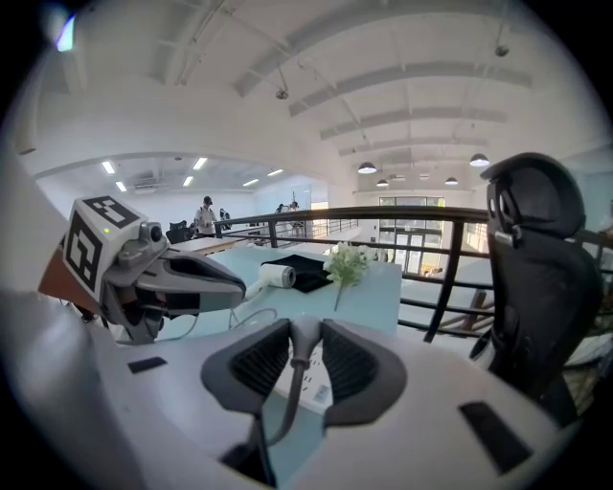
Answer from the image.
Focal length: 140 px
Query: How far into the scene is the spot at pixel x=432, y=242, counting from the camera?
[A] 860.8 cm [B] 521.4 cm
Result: B
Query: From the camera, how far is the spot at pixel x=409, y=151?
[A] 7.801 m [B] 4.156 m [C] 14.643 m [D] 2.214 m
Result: B
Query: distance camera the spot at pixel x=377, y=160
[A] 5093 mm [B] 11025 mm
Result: A
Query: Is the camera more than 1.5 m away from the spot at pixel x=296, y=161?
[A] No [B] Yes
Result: B
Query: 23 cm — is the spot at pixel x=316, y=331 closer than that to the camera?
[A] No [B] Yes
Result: B
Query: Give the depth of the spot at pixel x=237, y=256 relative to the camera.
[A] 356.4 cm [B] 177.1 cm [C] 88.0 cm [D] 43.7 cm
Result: C
